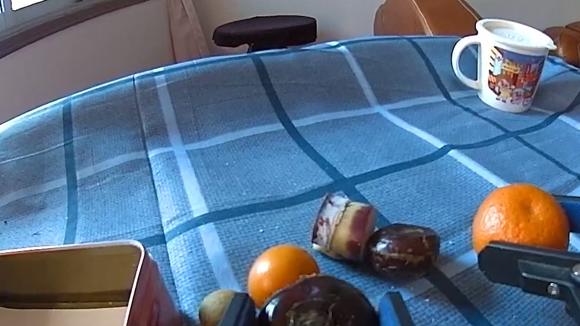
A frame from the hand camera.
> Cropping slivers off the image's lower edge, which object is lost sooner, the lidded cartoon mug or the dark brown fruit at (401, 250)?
The dark brown fruit
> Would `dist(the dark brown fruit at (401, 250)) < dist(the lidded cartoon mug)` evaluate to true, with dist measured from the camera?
Yes
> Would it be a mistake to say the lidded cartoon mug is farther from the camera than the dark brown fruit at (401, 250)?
No
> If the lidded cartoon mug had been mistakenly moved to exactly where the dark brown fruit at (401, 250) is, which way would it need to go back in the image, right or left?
Right
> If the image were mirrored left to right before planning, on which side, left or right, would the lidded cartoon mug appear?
Left
